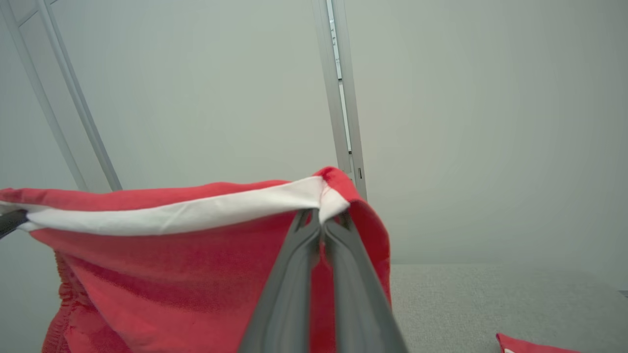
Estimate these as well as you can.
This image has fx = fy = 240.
camera range gap the point at (229, 136) over the point at (416, 142) = 11 centimetres
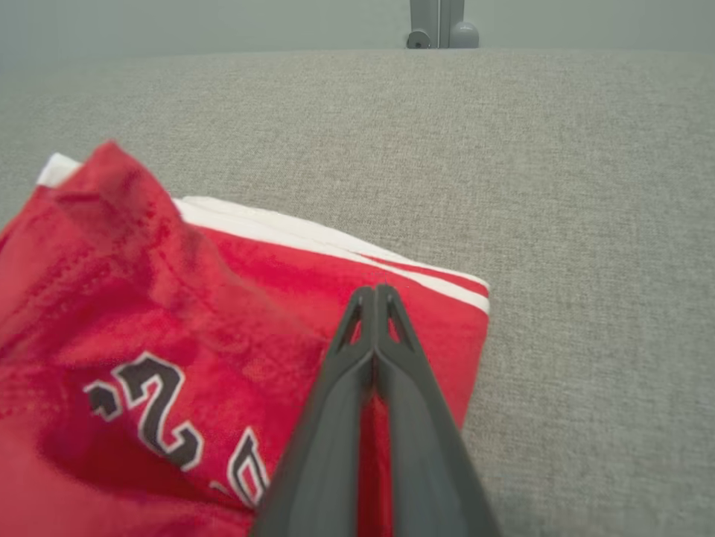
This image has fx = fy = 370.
camera range gap the table located at (629, 224) over the point at (532, 461) = 4 centimetres
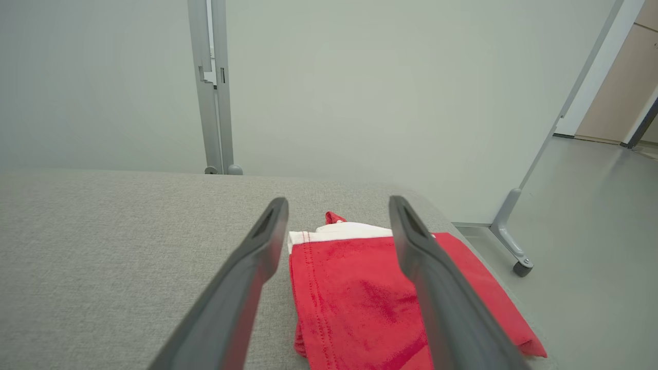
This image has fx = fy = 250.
camera range gap the point at (187, 228) over the garment located at (359, 298) = 10 centimetres
